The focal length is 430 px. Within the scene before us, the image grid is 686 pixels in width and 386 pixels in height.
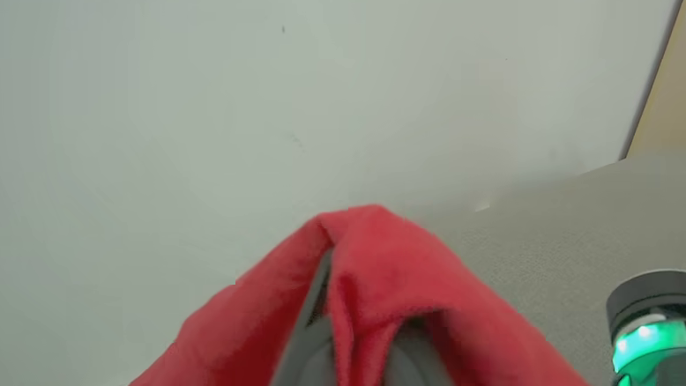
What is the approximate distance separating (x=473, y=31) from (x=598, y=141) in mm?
688

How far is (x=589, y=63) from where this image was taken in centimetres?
119.2

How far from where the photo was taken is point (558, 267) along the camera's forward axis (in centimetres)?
55.7

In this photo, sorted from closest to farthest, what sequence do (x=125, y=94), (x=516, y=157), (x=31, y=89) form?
(x=31, y=89) → (x=125, y=94) → (x=516, y=157)

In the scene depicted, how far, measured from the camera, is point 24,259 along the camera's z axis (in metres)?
0.531

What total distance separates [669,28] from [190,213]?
1510 mm

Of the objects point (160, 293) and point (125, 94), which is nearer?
point (125, 94)

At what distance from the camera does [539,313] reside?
0.480 meters

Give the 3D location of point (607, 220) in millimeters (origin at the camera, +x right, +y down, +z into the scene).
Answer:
(424, 44, 674)

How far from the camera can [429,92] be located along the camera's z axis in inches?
34.12

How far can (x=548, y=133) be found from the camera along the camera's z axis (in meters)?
1.210

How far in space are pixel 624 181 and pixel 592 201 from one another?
0.148 metres

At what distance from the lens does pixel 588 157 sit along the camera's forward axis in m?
1.387

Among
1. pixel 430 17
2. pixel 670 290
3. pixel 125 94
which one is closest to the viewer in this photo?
pixel 670 290

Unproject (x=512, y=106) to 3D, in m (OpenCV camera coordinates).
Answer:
(0.414, -0.211, 1.057)

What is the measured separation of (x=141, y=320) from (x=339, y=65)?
51.5cm

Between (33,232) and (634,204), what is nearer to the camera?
(33,232)

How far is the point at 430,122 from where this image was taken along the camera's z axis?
90.2 cm

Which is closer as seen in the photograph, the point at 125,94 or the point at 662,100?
the point at 125,94

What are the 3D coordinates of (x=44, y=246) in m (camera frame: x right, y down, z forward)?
(-0.380, 0.068, 0.541)

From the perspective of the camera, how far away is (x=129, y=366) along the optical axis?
26.52 inches

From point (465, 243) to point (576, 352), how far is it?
0.222 meters

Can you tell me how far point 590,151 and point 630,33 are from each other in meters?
0.349
